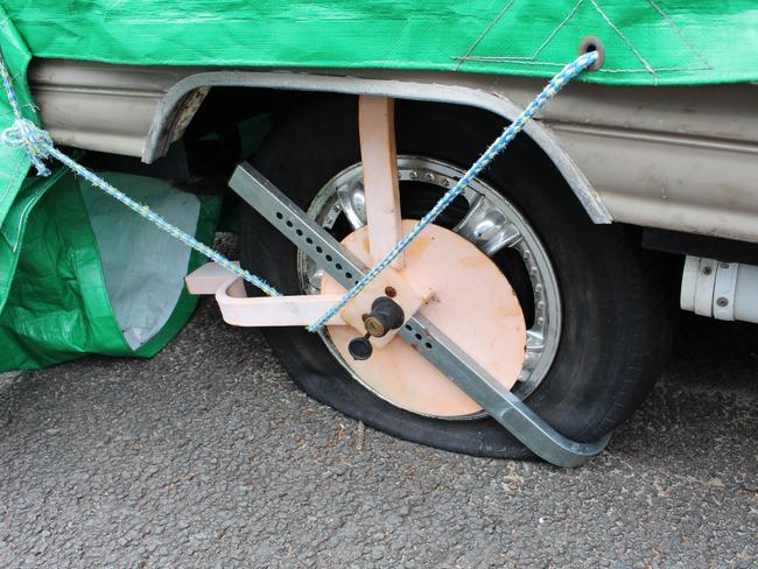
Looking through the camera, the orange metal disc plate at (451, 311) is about 1.90 m away.
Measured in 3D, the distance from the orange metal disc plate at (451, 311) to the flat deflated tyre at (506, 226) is 0.17 m.
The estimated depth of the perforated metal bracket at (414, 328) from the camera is 1.90 m.
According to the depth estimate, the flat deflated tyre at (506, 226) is 1.82 m from the camera.
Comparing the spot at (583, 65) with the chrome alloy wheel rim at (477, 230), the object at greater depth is the chrome alloy wheel rim at (477, 230).
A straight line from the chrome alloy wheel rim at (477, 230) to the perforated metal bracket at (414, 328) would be 0.18 m long.
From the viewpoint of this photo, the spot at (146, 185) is 2.28 m away.
